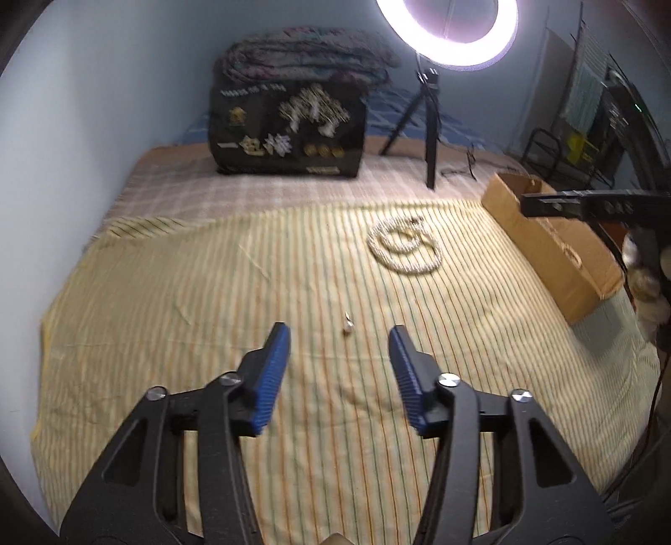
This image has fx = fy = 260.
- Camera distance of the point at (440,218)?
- 33.2cm.
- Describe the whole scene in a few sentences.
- A black gripper with two blue-tipped fingers is open above a striped cloth spread over a bed-like surface, with a coiled rope and a small shiny object lying on it. An open cardboard box sits on the right, near another black mechanical arm. In the background are a black bag with tree artwork, a folded patterned blanket and a lit ring light on a tripod.
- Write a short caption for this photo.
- Open gripper above a striped cloth
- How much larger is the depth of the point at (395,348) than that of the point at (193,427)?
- 3.9cm.
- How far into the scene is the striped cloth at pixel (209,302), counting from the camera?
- 21.4cm.
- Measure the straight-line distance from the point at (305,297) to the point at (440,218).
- 21.8cm.
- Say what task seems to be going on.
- Possibly picking up items from the cloth
